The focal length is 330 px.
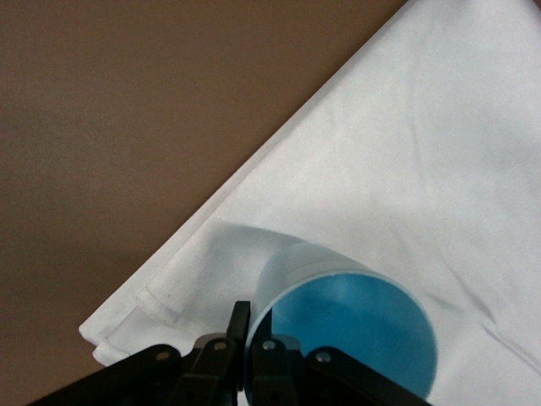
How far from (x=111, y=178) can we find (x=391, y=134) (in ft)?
0.593

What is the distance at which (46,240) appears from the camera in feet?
0.632

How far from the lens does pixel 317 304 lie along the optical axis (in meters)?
0.201

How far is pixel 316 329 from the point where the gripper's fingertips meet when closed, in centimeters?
4.8

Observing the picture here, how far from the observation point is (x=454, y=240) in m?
0.230

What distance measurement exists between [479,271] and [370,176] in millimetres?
109

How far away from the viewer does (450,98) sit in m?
0.222

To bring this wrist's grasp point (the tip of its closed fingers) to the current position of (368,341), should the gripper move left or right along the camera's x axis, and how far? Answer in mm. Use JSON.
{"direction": "right", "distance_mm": 60}

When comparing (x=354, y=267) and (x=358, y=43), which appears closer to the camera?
(x=354, y=267)

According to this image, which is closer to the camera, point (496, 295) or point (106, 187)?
point (106, 187)

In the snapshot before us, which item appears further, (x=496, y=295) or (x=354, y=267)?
(x=496, y=295)

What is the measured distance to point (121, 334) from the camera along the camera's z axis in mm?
196

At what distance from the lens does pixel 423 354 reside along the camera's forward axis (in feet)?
0.450

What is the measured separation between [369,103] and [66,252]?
0.690ft

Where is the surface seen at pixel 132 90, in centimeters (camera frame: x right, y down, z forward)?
(-8.4, -7.0, 19.5)

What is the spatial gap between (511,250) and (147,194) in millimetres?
257

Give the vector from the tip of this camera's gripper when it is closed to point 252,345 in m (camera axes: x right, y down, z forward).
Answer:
(0.002, -0.009, -0.040)

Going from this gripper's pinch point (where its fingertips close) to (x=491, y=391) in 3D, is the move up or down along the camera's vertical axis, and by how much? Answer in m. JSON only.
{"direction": "down", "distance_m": 0.075}

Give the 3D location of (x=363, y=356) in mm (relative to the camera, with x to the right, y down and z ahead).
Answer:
(46, 76, 166)

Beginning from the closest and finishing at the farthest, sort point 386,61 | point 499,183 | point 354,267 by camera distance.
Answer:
point 354,267 < point 386,61 < point 499,183

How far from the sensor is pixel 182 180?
20.2cm

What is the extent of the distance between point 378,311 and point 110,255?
0.519ft

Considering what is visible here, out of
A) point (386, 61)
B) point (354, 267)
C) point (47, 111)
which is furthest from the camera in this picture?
point (386, 61)

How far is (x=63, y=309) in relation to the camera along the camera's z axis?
19.6 centimetres

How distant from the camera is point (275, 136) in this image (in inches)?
8.19

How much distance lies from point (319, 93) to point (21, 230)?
19.8cm

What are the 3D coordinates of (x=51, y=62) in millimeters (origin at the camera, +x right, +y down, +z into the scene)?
(-128, -84, 188)
